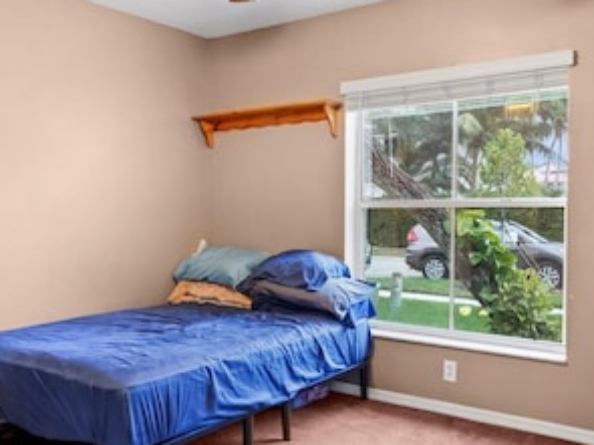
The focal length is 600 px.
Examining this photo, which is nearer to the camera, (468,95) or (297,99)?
(468,95)

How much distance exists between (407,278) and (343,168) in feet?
2.81

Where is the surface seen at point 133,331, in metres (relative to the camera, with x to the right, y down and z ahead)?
(-0.86, 0.57, 3.21)

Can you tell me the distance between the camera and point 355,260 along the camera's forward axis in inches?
162

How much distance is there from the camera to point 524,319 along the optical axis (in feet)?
11.7

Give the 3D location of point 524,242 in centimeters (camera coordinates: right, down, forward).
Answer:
(134, 12, 353)

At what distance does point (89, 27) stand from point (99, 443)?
2.65 m

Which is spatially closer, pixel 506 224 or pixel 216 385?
pixel 216 385

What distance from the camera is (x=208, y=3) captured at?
12.7 feet

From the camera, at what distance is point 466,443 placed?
3.17 metres

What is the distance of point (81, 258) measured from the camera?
12.7 ft

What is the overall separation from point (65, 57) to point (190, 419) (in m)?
2.41

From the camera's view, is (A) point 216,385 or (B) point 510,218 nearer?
(A) point 216,385

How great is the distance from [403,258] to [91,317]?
6.57 ft

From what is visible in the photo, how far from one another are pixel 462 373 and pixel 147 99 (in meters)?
2.78

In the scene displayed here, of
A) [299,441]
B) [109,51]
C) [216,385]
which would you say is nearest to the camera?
[216,385]

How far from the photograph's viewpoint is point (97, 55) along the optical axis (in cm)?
393

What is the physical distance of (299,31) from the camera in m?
4.27

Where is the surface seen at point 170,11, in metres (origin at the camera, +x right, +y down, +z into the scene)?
(-0.85, -1.41, 4.04)

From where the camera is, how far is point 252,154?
4522mm

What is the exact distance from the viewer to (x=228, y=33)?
15.0 ft

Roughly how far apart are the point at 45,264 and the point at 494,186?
2.74 meters

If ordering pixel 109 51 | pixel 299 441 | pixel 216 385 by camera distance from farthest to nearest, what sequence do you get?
pixel 109 51 > pixel 299 441 > pixel 216 385
